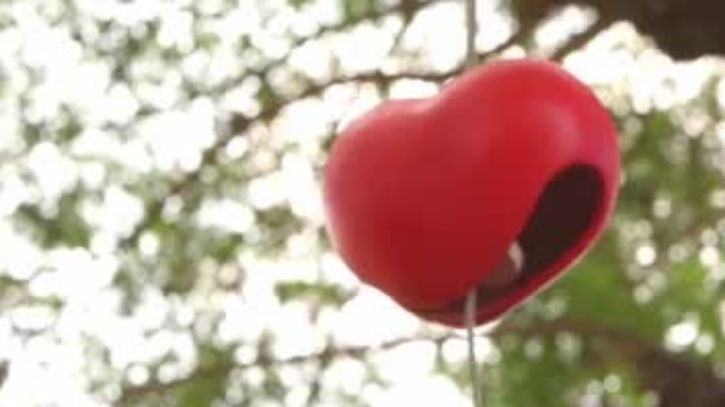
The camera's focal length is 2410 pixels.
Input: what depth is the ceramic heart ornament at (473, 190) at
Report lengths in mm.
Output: 605
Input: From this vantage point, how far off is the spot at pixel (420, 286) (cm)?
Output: 62
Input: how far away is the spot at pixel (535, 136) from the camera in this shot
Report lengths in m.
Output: 0.60
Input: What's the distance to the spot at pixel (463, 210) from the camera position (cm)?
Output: 60
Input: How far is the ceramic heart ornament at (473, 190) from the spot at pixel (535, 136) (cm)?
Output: 2
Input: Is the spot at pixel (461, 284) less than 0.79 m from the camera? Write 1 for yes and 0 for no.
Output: 1
